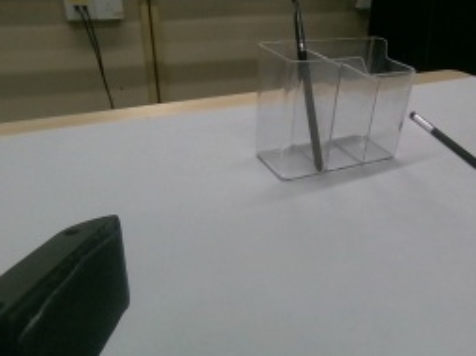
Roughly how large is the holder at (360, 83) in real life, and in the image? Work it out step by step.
Real span ≈ 13.2 cm
Edge pixels: (258, 109), (405, 109)
Span in the image = 405 - 258 = 147 px
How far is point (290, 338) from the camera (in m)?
0.213
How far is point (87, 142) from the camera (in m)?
0.386
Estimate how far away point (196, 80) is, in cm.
158.5
